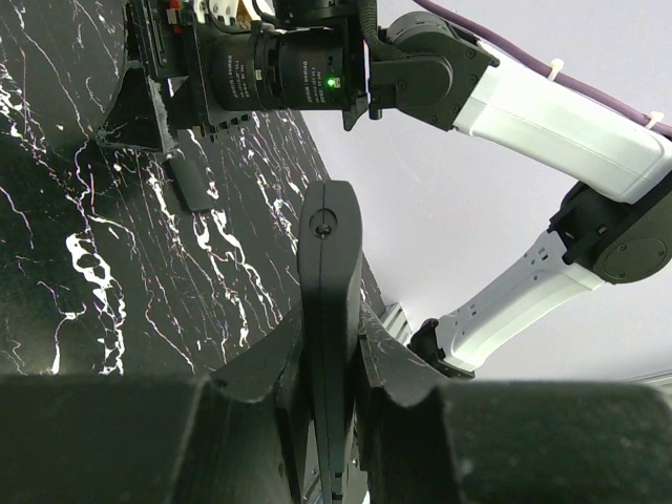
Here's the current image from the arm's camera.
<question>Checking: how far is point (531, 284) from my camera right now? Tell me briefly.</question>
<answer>Looks like 42.2 centimetres.</answer>
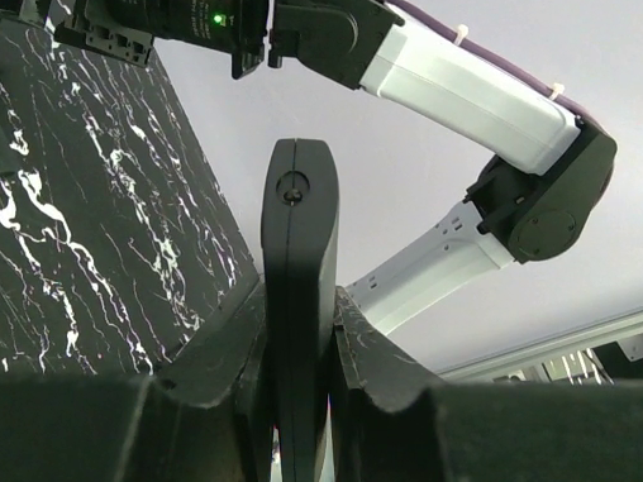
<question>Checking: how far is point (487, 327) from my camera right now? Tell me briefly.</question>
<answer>Looks like 86.5 centimetres.</answer>
